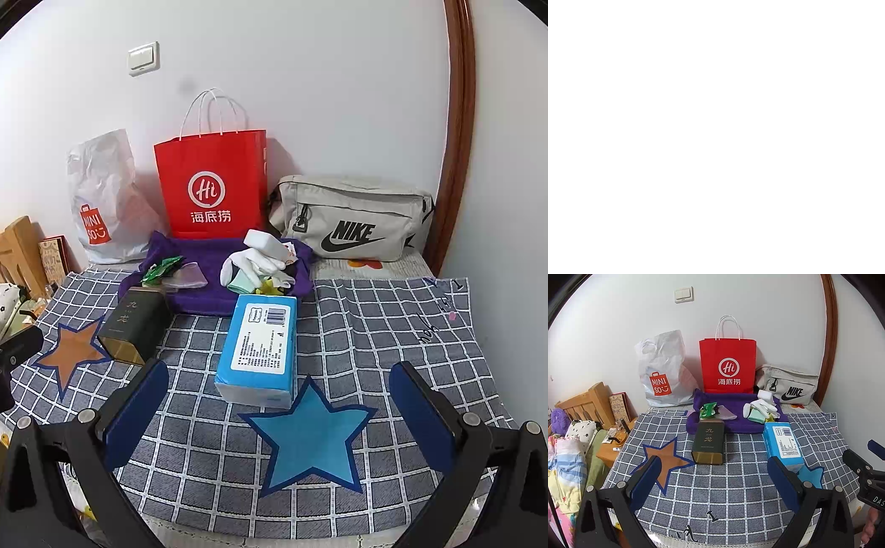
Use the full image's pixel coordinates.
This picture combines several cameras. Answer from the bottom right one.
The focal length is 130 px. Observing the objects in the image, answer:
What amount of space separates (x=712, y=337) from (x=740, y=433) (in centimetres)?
45.1

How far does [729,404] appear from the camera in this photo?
55.6 cm

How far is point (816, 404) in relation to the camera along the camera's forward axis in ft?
1.868

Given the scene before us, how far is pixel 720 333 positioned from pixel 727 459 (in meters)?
0.534

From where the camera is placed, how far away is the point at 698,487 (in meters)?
0.290

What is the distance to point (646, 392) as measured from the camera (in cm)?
50.9

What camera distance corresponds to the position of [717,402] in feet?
1.874

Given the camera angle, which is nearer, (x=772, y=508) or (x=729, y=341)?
(x=772, y=508)

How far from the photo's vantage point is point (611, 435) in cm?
61.9

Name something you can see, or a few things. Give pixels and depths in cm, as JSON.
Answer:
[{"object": "checked cloth", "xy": [737, 495], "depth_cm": 27.0}]

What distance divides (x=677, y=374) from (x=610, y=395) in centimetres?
66.7

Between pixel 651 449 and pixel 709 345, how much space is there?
0.434 meters

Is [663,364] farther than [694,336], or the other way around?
[694,336]

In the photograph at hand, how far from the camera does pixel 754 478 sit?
0.986 feet

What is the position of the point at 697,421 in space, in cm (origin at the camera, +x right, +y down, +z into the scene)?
(-5.7, 0.2, 43.6)

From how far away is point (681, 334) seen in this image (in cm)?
39.4

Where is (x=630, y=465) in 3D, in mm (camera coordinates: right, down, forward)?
(-262, 140, 321)
